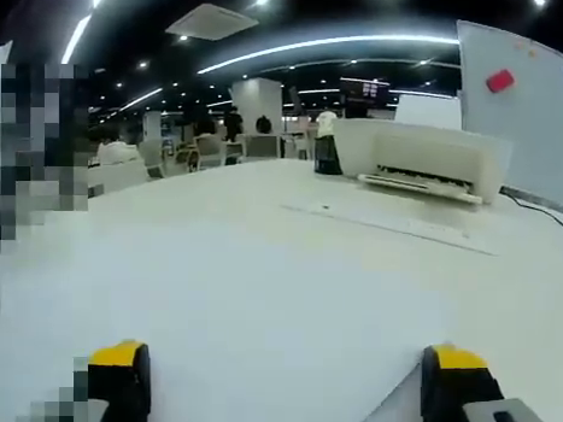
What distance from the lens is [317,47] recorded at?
4.00 meters

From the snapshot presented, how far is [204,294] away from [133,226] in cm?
20.8

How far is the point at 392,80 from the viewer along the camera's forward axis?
454.8cm

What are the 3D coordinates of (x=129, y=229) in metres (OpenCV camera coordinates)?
(-0.199, 0.020, 0.289)

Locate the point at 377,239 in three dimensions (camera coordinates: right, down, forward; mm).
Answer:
(101, 28, 253)

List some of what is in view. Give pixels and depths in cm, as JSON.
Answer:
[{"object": "white printer", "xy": [423, 162], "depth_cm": 50.5}, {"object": "desk", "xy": [393, 269], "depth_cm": 19.2}]

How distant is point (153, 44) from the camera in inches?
121.24

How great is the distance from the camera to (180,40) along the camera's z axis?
3191 millimetres

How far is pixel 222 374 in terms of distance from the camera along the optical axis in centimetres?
9.9

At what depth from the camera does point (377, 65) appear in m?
4.38

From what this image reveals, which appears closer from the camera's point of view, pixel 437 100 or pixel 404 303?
pixel 404 303

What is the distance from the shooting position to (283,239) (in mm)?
255

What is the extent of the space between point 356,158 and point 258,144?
7.932 ft

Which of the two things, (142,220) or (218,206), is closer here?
(142,220)

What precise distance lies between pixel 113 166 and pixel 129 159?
176mm

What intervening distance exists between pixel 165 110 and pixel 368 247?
5.90 metres

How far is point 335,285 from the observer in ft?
0.57

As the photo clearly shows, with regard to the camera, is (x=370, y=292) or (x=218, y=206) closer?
(x=370, y=292)
